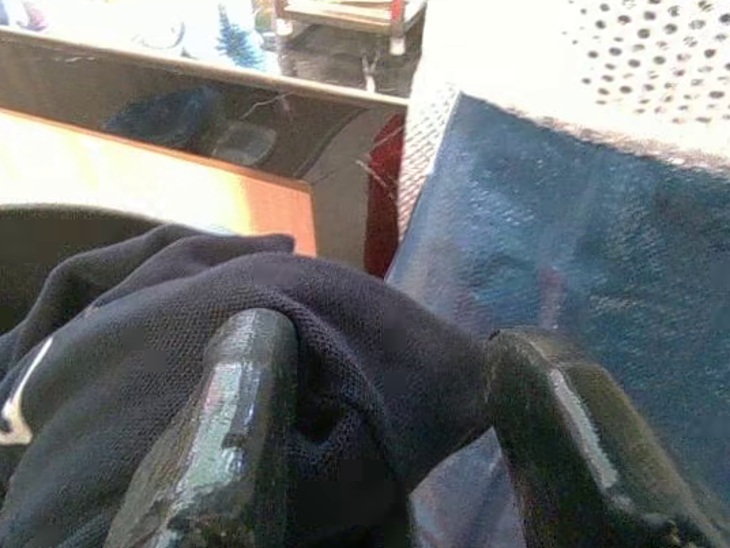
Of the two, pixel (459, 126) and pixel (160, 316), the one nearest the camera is pixel (160, 316).
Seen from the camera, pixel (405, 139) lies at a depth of 377 mm.
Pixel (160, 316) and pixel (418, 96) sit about 269 mm from each other.
